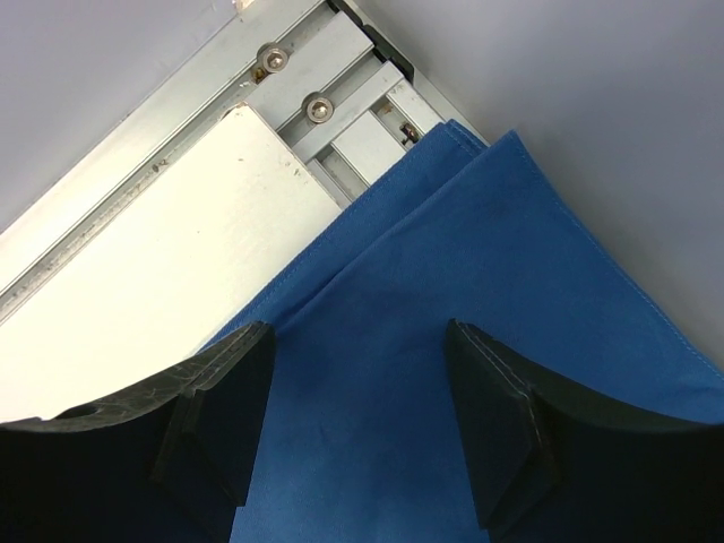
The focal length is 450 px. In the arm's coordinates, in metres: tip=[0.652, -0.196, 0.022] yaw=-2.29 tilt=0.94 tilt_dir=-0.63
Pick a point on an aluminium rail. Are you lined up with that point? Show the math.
Aluminium rail: pixel (353, 118)
Where the gripper would land if it went straight down: (352, 325)
Offset right in the image ≈ -0.002 m
Offset up in the image ≈ 0.082 m
Image right, in the arm's axes = (cos(yaw), sin(yaw)) = (cos(-2.29), sin(-2.29)) = (-0.659, -0.752)
Image up, in the arm's axes = (-sin(yaw), cos(yaw)) = (0.752, -0.659)
Move = offset right * image right + offset up * image up = -0.002 * (-0.659, -0.752) + 0.082 * (0.752, -0.659) = (0.063, -0.053) m
Goal = tip + move = (0.652, -0.196) + (0.063, -0.053) = (0.715, -0.249) m
Distance to move = sqrt(0.063^2 + (-0.053)^2) = 0.082 m
Lined up (within 0.02 m)? 0.082 >= 0.02, so no
